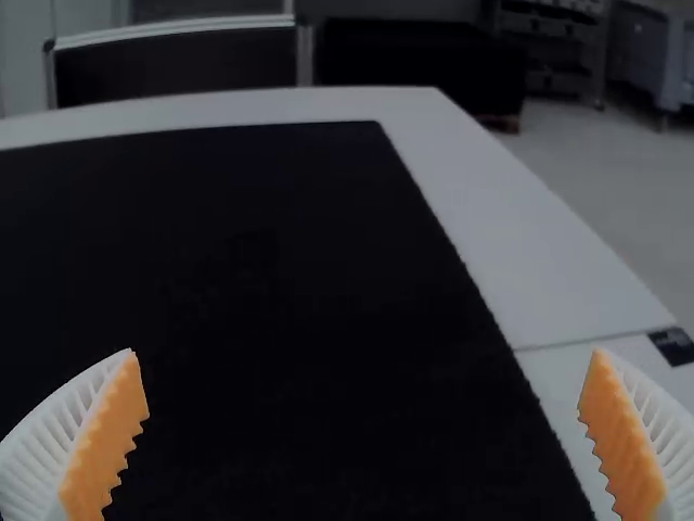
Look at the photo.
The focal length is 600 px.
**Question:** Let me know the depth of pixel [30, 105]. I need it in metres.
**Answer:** 3.161 metres

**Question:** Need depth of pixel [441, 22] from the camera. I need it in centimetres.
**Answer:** 373.1 centimetres

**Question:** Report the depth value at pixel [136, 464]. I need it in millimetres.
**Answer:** 312 millimetres

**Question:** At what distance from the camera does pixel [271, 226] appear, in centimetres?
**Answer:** 56.7 centimetres

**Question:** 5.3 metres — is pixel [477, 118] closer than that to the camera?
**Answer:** Yes

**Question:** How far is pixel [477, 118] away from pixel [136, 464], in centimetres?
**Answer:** 313.0 centimetres

